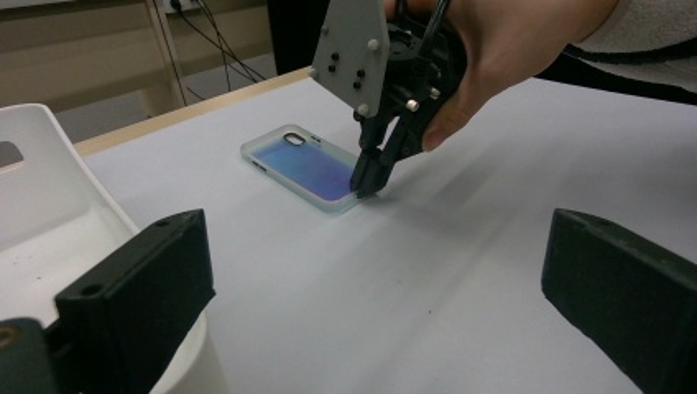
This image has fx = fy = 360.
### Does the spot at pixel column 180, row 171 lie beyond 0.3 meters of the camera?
yes

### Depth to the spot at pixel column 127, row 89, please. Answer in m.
1.495

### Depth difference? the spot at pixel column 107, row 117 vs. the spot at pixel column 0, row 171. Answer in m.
1.805

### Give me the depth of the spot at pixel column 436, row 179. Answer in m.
0.341

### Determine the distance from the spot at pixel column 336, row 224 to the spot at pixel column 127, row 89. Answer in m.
1.592

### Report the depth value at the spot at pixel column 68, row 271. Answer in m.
0.254

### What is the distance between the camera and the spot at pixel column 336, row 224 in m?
0.290

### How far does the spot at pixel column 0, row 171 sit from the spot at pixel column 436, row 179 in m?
0.349

